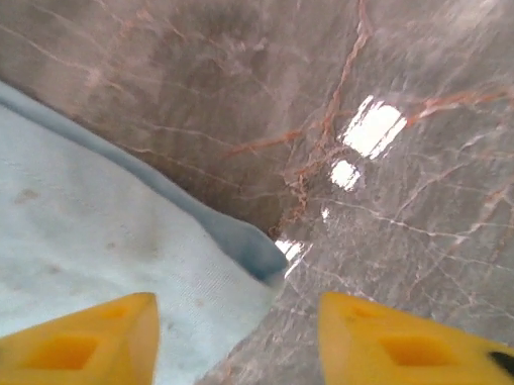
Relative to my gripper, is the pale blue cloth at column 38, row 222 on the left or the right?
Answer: left
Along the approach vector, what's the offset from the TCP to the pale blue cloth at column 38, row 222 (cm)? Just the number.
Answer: 2.4
